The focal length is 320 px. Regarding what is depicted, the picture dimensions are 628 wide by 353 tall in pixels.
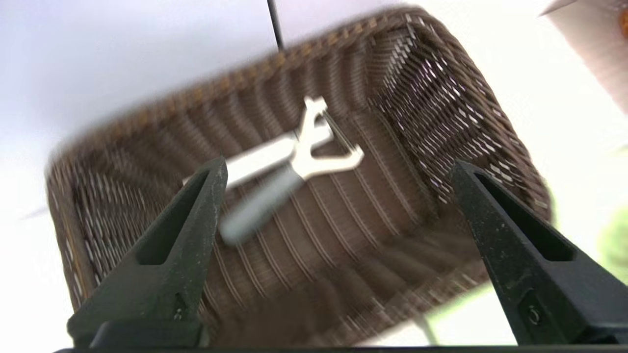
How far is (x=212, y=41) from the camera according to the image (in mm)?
194

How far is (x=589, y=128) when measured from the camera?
314mm

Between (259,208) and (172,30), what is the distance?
0.152 m

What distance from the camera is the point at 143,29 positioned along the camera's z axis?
0.172 m

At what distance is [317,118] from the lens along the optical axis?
0.290 m

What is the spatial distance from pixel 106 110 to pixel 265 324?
18.3 centimetres

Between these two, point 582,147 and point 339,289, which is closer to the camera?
point 339,289

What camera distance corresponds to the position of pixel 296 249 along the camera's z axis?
0.916 feet

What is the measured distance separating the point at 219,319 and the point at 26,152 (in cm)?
19.0

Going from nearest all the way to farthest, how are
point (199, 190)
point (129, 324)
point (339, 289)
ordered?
point (129, 324), point (199, 190), point (339, 289)

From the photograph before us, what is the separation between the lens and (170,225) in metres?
0.088

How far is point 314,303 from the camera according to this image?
22.6 cm

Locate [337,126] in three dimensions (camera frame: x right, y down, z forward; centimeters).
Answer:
(2.2, -4.9, 30.0)

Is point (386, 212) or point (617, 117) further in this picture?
point (617, 117)

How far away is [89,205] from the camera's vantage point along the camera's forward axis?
0.213 meters

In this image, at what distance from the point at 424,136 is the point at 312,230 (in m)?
0.126

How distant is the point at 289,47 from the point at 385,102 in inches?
4.62

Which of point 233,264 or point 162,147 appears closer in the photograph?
point 162,147

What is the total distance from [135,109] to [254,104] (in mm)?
81

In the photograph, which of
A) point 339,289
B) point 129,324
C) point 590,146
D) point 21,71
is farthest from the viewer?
point 590,146

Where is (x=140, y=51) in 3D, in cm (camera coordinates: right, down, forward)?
(-10.1, -7.4, 18.2)

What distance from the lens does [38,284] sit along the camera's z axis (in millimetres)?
300

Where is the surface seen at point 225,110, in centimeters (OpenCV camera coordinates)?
(-6.5, -5.1, 23.3)
